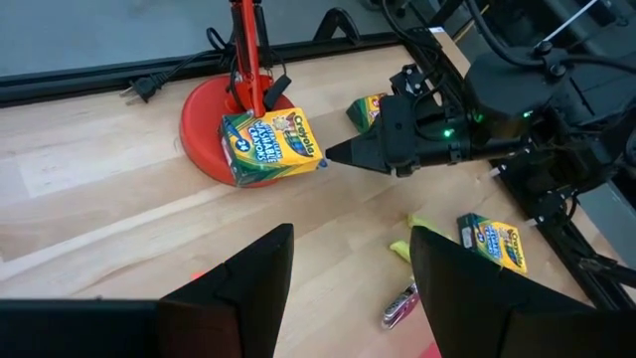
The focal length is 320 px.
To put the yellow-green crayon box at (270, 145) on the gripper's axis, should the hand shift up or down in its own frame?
down

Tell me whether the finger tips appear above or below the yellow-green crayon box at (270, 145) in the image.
below

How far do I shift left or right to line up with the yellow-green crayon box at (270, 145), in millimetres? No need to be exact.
left 66

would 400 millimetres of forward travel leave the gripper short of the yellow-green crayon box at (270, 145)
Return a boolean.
false

